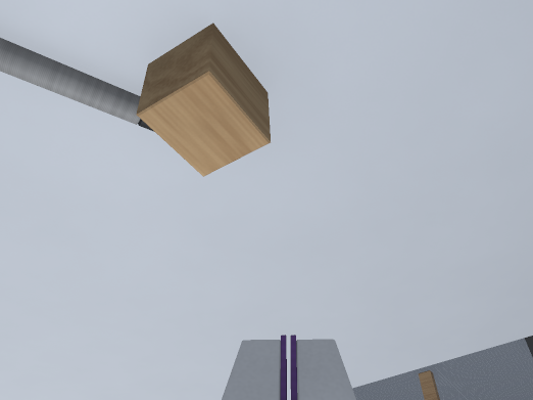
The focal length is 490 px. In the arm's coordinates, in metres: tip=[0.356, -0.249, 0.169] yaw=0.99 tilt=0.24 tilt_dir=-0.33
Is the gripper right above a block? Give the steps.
Block: at (205, 102)
Where the gripper would land: (267, 33)
Error right in the image ≈ -0.021 m
Error up in the image ≈ -0.007 m
Image right, in the arm's axes = (cos(yaw), sin(yaw)) = (cos(0.99), sin(0.99)) = (0.549, 0.836)
Image up, in the arm's axes = (-sin(yaw), cos(yaw)) = (-0.836, 0.549)
Move = error right * image right + error up * image up = -0.021 * (0.549, 0.836) + (-0.007) * (-0.836, 0.549) = (-0.006, -0.021) m
Target = tip + move = (0.356, -0.249) + (-0.006, -0.021) = (0.350, -0.270) m
Distance to move = sqrt((-0.006)^2 + (-0.021)^2) = 0.022 m
Lined up (within 0.02 m)? 0.022 >= 0.02, so no
